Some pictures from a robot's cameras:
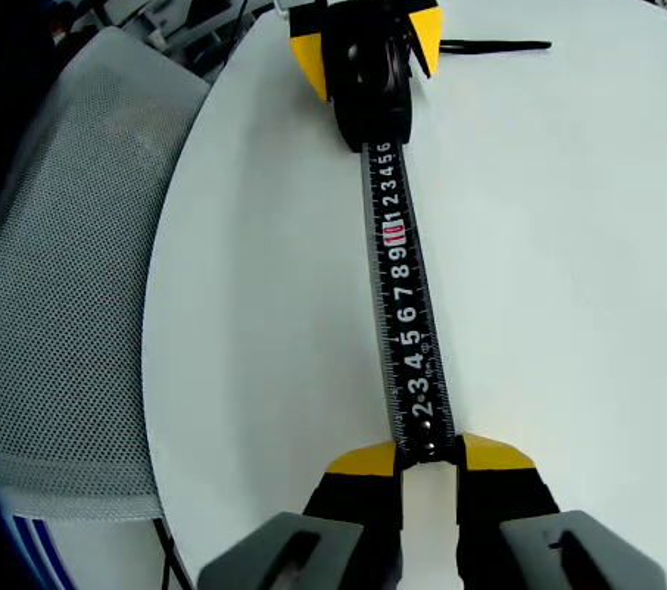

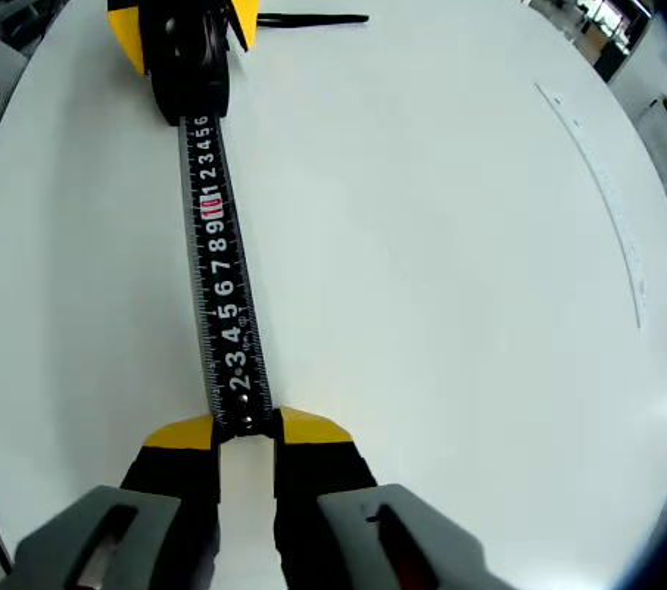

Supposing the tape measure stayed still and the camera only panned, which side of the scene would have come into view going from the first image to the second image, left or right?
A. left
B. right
B. right
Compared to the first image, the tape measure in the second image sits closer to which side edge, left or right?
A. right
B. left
B. left
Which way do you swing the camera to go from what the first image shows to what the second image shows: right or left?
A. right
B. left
A. right
